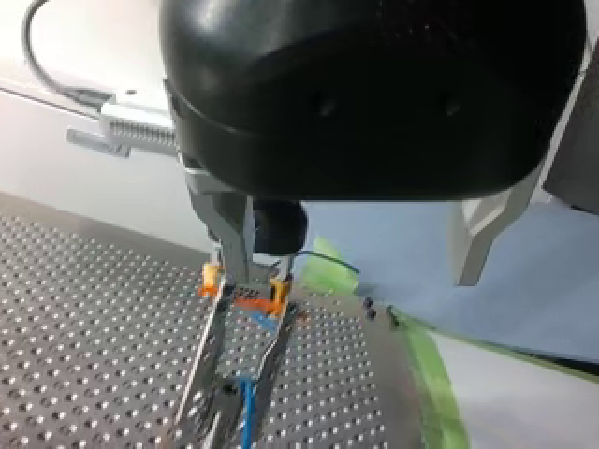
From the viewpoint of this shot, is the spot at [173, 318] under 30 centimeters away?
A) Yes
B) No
B
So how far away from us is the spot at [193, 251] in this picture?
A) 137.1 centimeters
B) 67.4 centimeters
B
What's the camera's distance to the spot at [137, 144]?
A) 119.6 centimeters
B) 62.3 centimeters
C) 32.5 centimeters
C
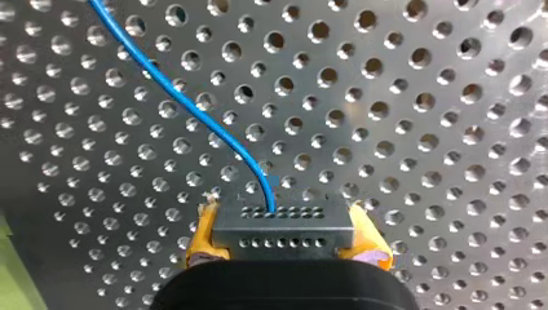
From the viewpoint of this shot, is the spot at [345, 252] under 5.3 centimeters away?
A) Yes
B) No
B
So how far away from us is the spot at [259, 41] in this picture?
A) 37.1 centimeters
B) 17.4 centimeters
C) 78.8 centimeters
B
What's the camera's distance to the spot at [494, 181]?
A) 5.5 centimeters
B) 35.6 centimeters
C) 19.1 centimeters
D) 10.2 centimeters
C
